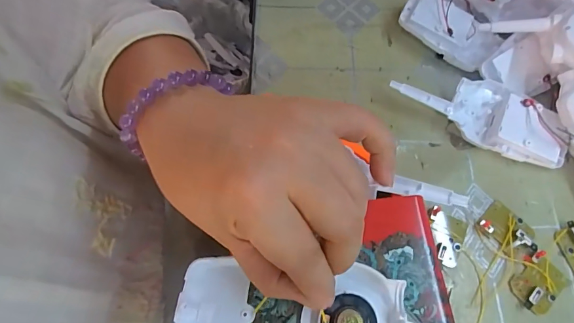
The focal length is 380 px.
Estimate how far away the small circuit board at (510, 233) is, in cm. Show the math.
Edge pixels: (485, 210), (533, 255)
Actual span ≈ 5.5 cm
Span in pixels = √((533 − 485)² + (255 − 210)²) = 66 px
Distance from the camera = focal length × actual span ÷ span in pixels = 380 × 5.5 ÷ 66 = 31.7 cm
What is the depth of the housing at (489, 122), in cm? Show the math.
Edge pixels: (390, 81), (563, 163)
Actual span ≈ 17.8 cm
Span in pixels = √((563 − 390)² + (163 − 81)²) = 191 px
Distance from the camera = focal length × actual span ÷ span in pixels = 380 × 17.8 ÷ 191 = 35.4 cm
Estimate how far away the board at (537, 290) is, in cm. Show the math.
Edge pixels: (555, 266), (520, 303)
Actual span ≈ 4.1 cm
Span in pixels = √((555 − 520)² + (303 − 266)²) = 51 px
Distance from the camera = focal length × actual span ÷ span in pixels = 380 × 4.1 ÷ 51 = 30.5 cm
